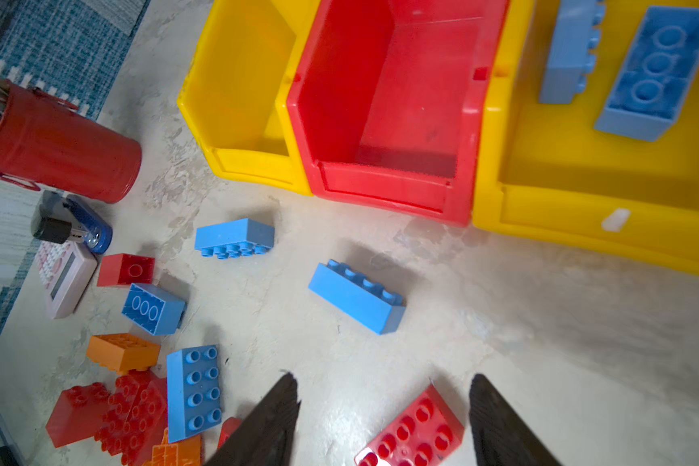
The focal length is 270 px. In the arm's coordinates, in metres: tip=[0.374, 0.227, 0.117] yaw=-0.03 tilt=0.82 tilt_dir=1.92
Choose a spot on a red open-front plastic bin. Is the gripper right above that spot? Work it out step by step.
Red open-front plastic bin: at (379, 196)
Spot straight below the gripper: (438, 361)
Offset right in the picture ≈ -0.029 m
Offset up in the picture ≈ 0.103 m
Picture right, in the arm's axes = (cos(yaw), sin(yaw)) = (cos(-0.03), sin(-0.03)) = (1.000, -0.030)
Picture up, in the arm's axes = (-sin(yaw), cos(yaw)) = (0.030, 1.000)
Move = offset right × picture right + offset up × picture up = -0.029 × (1.000, -0.030) + 0.103 × (0.030, 1.000) = (-0.026, 0.104) m
Target = tip + move = (0.374, 0.227) + (-0.026, 0.104) = (0.348, 0.331) m
Length of the move = √((-0.026)² + 0.104²) = 0.107 m
Lined up (within 0.02 m)? 0.107 ≥ 0.02, so no
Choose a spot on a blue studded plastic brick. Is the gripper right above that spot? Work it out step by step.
Blue studded plastic brick: at (357, 295)
Spot straight below the gripper: (438, 361)
Offset right in the picture ≈ -0.047 m
Offset up in the picture ≈ 0.040 m
Picture right, in the arm's axes = (cos(yaw), sin(yaw)) = (cos(-0.03), sin(-0.03)) = (1.000, -0.030)
Picture up, in the arm's axes = (-sin(yaw), cos(yaw)) = (0.030, 1.000)
Move = offset right × picture right + offset up × picture up = -0.047 × (1.000, -0.030) + 0.040 × (0.030, 1.000) = (-0.046, 0.041) m
Target = tip + move = (0.374, 0.227) + (-0.046, 0.041) = (0.328, 0.268) m
Length of the move = √((-0.046)² + 0.041²) = 0.062 m
Lined up (within 0.02 m)? 0.062 ≥ 0.02, so no
